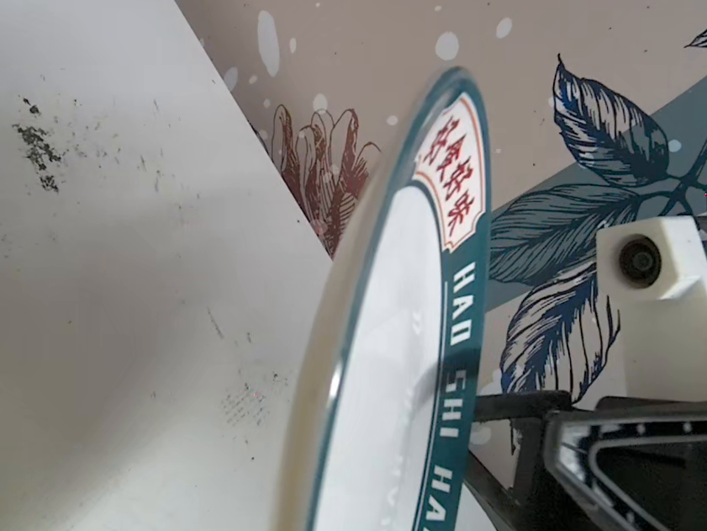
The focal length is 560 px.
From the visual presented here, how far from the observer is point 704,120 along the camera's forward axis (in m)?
0.520

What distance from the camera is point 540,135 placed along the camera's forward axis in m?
0.562

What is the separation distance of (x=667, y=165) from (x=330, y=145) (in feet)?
1.018

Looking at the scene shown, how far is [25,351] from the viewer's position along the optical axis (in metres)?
0.265

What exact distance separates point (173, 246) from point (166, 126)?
118 millimetres

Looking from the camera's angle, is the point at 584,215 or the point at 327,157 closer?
the point at 584,215

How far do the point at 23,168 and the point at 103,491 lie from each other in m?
0.184

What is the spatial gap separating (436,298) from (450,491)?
0.071m

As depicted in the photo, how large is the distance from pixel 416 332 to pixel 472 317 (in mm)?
37

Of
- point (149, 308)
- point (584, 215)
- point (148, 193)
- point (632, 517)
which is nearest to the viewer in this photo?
point (632, 517)

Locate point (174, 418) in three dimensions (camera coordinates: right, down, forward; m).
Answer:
(-0.109, 0.086, 0.328)

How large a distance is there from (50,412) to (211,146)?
297mm

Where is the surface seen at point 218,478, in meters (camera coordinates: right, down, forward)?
(-0.083, 0.120, 0.335)

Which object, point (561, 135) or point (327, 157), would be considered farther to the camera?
point (327, 157)

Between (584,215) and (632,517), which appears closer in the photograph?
(632,517)

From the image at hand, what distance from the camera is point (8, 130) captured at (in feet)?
1.045

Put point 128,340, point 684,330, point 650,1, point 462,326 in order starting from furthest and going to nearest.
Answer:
point 650,1, point 128,340, point 684,330, point 462,326

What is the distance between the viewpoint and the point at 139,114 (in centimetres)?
44.0

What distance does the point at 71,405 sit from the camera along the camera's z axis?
273 mm

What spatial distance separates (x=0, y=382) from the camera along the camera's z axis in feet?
0.812

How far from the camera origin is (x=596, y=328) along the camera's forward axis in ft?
1.935

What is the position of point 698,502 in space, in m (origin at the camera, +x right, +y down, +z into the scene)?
(0.110, 0.073, 0.208)

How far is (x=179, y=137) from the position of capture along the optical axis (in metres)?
0.470
